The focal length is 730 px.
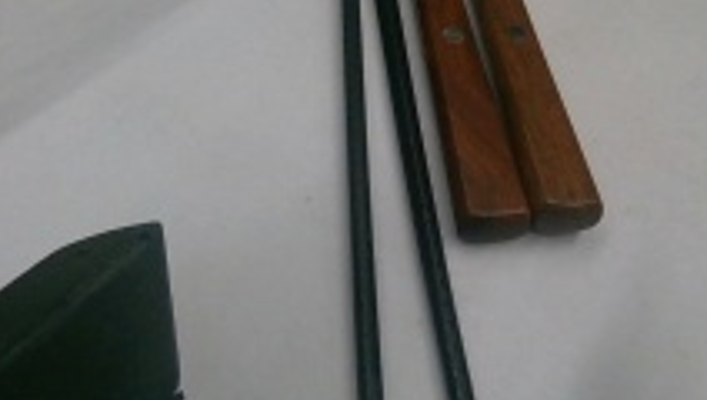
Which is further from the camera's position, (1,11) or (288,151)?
(1,11)

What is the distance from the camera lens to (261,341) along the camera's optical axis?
147 mm

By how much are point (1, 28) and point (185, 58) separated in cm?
4.8

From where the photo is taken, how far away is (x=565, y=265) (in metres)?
0.161

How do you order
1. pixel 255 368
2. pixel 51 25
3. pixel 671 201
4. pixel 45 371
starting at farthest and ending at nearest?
1. pixel 51 25
2. pixel 671 201
3. pixel 255 368
4. pixel 45 371

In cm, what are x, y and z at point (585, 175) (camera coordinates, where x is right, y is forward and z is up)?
(5.3, 16.1, 0.6)

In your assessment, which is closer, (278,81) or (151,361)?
(151,361)

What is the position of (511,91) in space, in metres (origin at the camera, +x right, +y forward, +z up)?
(0.040, 0.179, 0.027)

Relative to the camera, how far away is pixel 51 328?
0.067 metres

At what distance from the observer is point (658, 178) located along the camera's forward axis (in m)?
0.179

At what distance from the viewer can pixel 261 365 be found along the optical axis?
0.472 feet

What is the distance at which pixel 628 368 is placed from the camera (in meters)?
0.145

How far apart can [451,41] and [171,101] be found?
7.3 centimetres

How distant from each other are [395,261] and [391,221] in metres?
0.011

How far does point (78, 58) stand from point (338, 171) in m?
0.075

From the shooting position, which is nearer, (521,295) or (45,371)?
(45,371)

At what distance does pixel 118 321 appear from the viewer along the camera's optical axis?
76 millimetres

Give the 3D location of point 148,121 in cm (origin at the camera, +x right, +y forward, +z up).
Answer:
(-4.8, 18.3, 1.9)

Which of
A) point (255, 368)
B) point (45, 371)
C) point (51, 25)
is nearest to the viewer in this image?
point (45, 371)

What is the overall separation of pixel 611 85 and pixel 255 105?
100 mm

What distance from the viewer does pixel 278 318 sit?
0.151 m

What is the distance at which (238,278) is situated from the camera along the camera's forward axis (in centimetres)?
15.6
